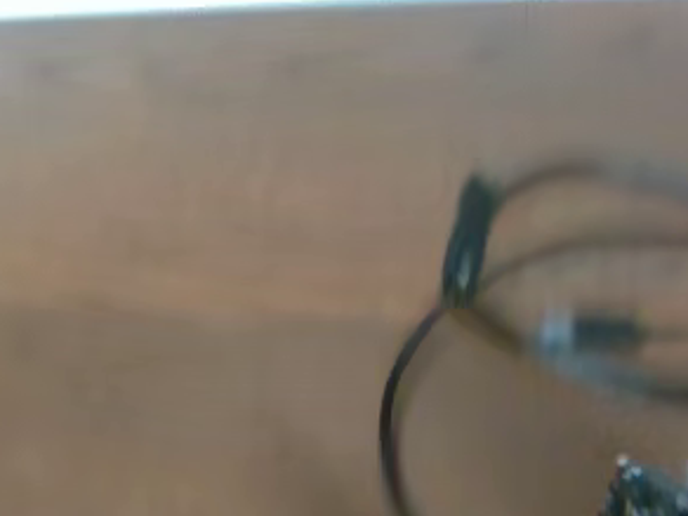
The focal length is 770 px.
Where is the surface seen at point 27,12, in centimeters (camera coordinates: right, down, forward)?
(-28.6, -22.3, 65.7)

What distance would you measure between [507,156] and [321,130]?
0.112 m

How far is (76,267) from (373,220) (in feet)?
0.536

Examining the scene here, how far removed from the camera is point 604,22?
1.858 ft

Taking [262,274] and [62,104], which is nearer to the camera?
[262,274]

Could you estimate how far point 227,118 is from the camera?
0.505 metres

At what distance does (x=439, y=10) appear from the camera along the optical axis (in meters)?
0.598

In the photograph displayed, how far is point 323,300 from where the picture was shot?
0.378m

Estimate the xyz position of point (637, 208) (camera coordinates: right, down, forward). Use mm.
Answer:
(144, -25, 420)

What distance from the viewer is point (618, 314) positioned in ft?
1.203

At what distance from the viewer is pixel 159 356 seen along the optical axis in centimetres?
35.3

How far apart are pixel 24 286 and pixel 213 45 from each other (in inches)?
10.68

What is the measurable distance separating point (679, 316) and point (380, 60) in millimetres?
275

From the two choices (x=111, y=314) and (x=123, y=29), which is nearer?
(x=111, y=314)

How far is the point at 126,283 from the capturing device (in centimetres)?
39.1

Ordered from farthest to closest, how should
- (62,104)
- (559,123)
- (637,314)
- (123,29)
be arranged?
1. (123,29)
2. (62,104)
3. (559,123)
4. (637,314)

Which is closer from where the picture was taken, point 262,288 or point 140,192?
point 262,288

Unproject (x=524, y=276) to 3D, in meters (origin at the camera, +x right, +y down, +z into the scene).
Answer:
(0.083, 0.009, 0.387)

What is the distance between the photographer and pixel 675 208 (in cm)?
41.9

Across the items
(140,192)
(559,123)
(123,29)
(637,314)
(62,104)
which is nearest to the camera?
(637,314)

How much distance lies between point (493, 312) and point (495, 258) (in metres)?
0.036

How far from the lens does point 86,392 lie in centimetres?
33.8

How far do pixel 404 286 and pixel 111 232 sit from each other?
16.7 cm
